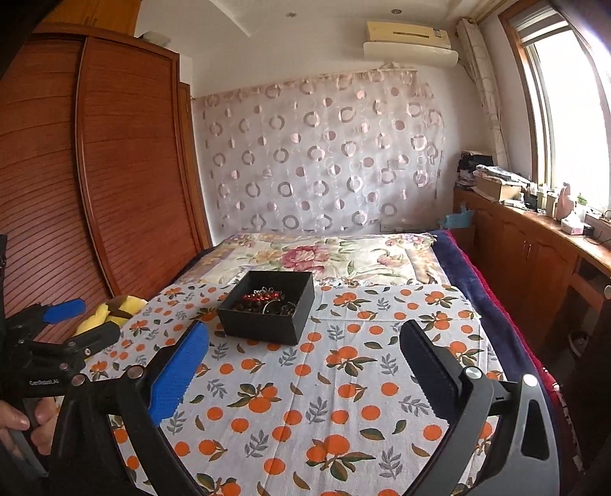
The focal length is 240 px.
**Question:** Quick one: depth of the point at (238, 224)?
**Answer:** 2.4 meters.

**Question:** 3 meters — is the point at (330, 63) closer than that to the camera? (Y/N)
**Answer:** Y.

**Question:** Estimate the true distance between the point at (196, 203) and the point at (238, 224).
**Answer:** 1.0 meters.

**Question:** Say whether the point at (448, 327) sits closer to the lens than the point at (338, 382) does. (Y/N)
**Answer:** N.

**Question:** Distance, the point at (182, 313) to the point at (338, 382)?
**Answer:** 0.3 meters.

**Question:** the depth at the point at (196, 203)?
**Answer:** 1.4 meters.

**Question:** How far into the scene is the point at (438, 227), counting from the camera?
**Answer:** 1.9 meters.

**Question:** What depth does the camera see the point at (182, 313) at?
**Answer:** 0.4 meters.

